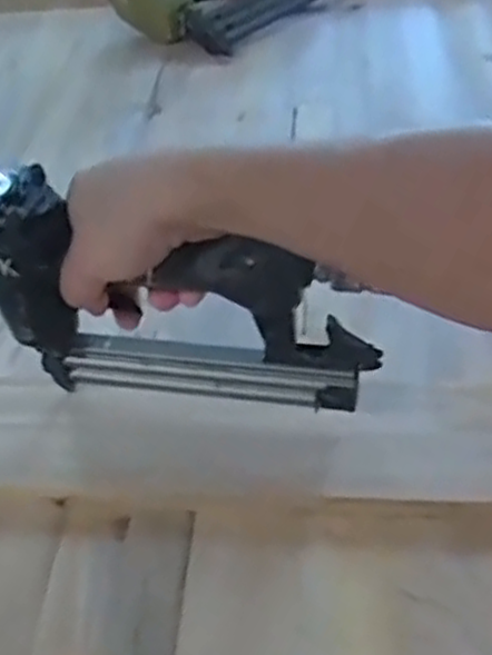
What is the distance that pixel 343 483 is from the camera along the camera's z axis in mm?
503

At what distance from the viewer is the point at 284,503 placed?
0.51 m

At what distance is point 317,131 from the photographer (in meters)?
0.87

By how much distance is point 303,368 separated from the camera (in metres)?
0.51

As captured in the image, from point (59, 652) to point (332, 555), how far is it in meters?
0.17

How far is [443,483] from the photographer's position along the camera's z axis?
504 mm

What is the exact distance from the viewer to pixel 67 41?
1.15 meters

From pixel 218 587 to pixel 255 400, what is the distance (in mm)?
122

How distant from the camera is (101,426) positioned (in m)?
0.54

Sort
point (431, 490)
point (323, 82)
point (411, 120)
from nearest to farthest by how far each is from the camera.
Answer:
point (431, 490), point (411, 120), point (323, 82)

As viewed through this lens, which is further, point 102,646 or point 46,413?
point 46,413

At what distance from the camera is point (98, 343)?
531 millimetres

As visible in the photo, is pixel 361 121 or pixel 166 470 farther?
pixel 361 121

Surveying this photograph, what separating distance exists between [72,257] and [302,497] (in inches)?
7.87

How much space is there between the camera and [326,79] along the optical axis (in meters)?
0.95

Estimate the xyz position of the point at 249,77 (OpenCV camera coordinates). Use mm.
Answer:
(3, -280, 962)

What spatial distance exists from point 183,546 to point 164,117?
0.56 metres

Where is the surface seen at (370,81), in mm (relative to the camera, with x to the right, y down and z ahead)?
(135, -269, 950)

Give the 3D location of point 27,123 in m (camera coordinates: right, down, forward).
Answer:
(-0.241, -0.223, 0.925)

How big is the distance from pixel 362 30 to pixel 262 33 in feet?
0.41

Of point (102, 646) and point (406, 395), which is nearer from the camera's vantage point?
point (102, 646)

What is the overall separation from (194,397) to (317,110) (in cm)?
46.1

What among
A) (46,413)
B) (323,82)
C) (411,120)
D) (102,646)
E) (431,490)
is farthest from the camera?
(323,82)
